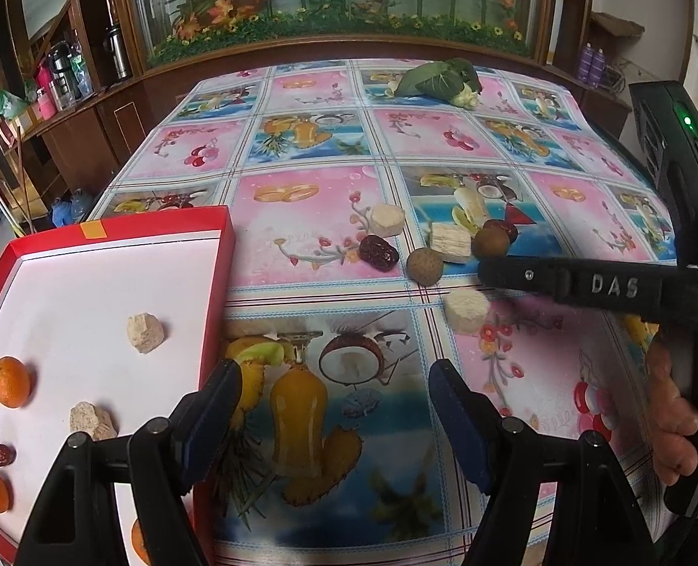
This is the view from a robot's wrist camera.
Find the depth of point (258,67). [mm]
963
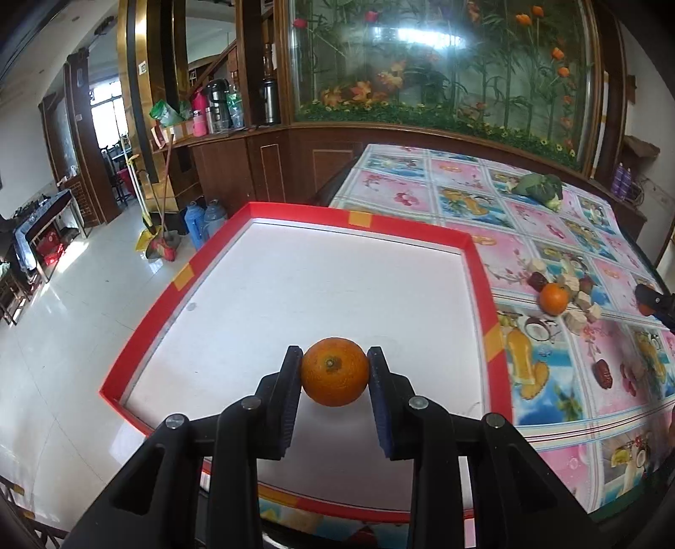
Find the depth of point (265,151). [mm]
1272
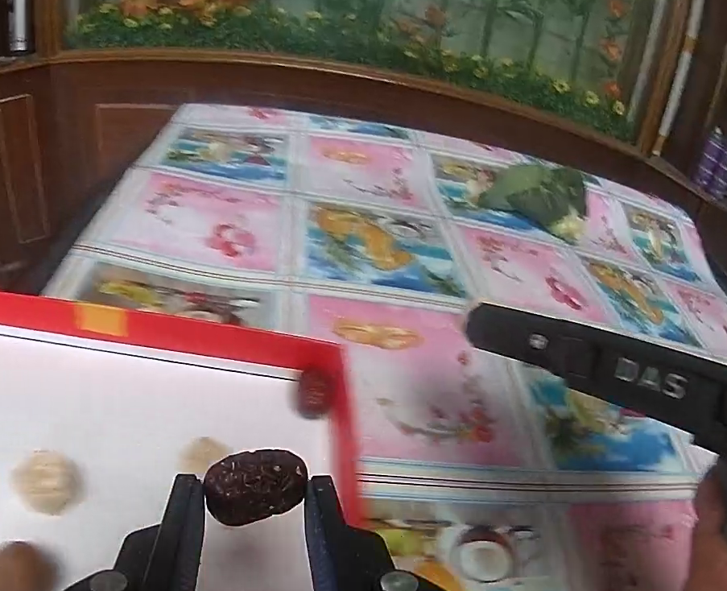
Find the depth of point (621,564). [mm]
212
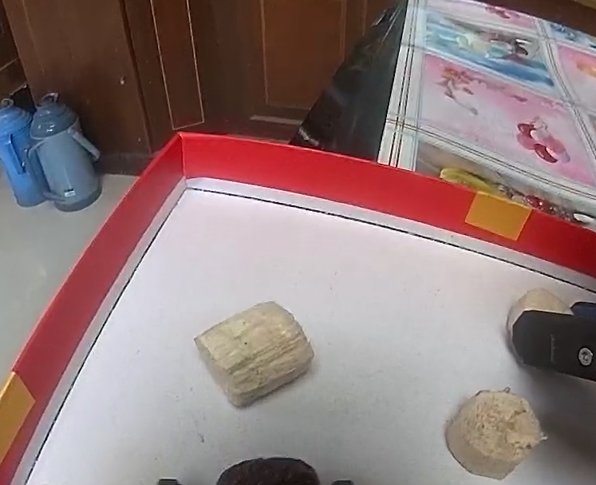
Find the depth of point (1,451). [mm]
106
